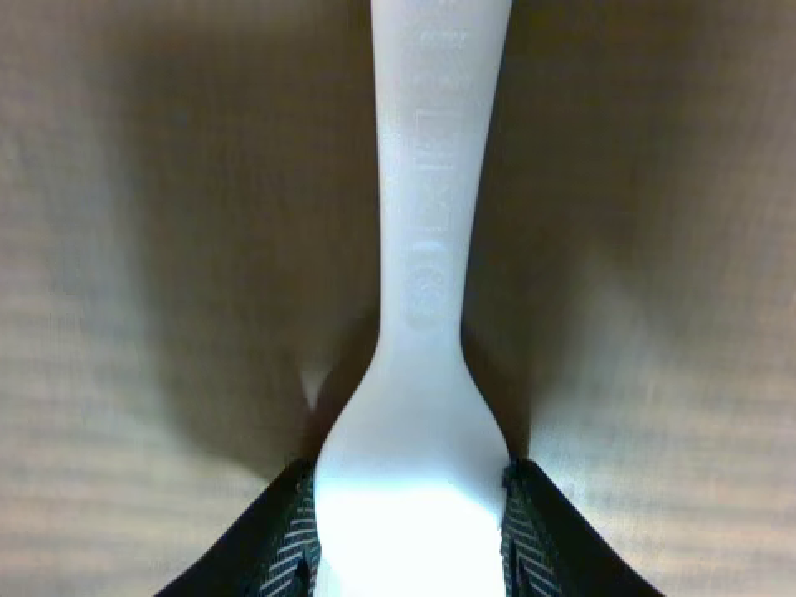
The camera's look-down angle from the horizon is 67°.
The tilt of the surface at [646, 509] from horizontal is 0°.
